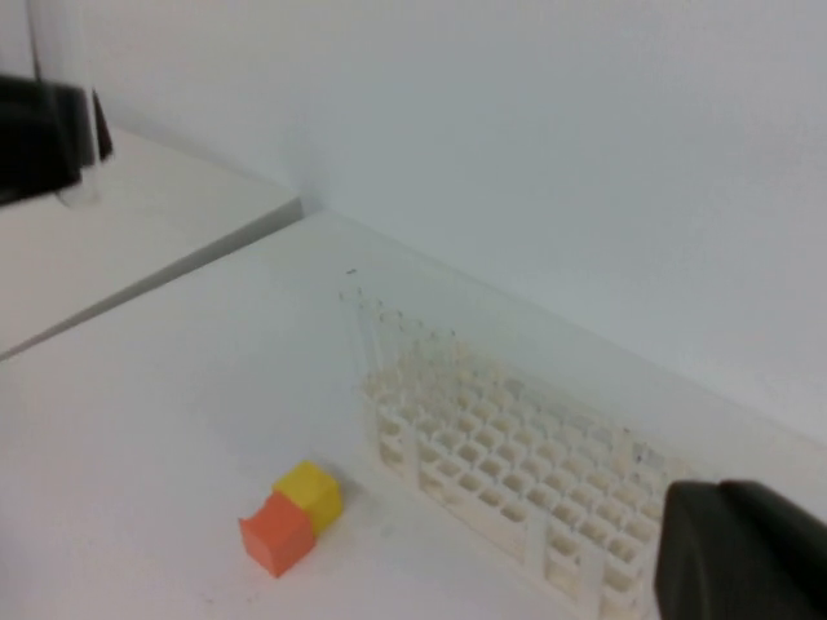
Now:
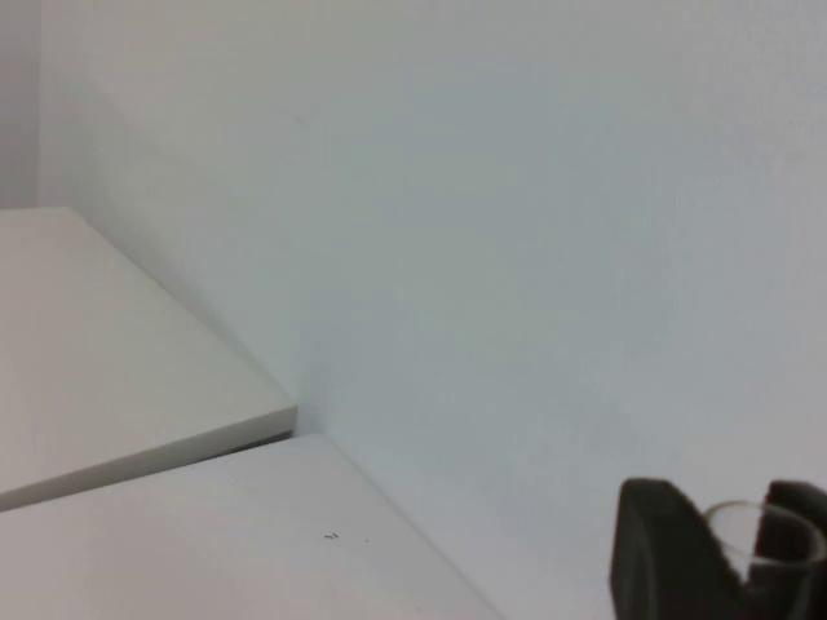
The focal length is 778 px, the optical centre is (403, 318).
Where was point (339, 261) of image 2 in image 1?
[291, 60]
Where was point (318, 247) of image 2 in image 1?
[273, 54]
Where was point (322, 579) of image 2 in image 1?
[343, 293]
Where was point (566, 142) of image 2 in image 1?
out of view
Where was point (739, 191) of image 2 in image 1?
out of view
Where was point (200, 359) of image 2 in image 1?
[214, 184]
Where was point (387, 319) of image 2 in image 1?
[339, 93]
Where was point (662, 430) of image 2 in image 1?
[540, 94]
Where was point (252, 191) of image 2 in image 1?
[210, 28]
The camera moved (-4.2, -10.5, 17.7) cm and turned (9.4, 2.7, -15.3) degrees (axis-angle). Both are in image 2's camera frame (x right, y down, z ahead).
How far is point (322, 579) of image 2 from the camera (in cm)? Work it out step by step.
Match in image 1: (343, 293)
Lens distortion: small
Corrected for the turn = (343, 293) rotated by (-9.4, -2.7, 15.3) degrees = (298, 400)
Shift in y = 400 − 579 = -179 px
Pixels from centre = 400 − 318 = 82 px
Depth = (focal length × move down − pixels from centre × move ahead) ÷ shift = (778 × (-10.5) − 82 × 17.7) ÷ (-179) = (-8169 − 1451.4) ÷ (-179) = -9620.4 ÷ (-179) = 53.7 cm
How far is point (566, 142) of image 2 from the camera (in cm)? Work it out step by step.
Match in image 1: out of view, so can't triangulate
Depth ≈ 44.5 cm
